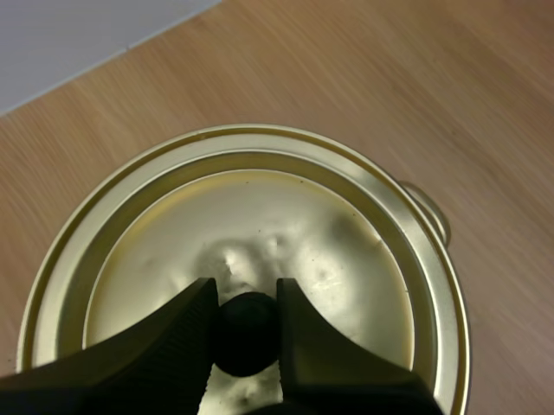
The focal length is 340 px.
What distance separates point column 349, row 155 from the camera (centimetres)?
Approximately 15.9 cm

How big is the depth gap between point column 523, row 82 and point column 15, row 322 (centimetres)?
Approximately 6.2 cm

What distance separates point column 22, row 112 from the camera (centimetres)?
Approximately 30.4 cm

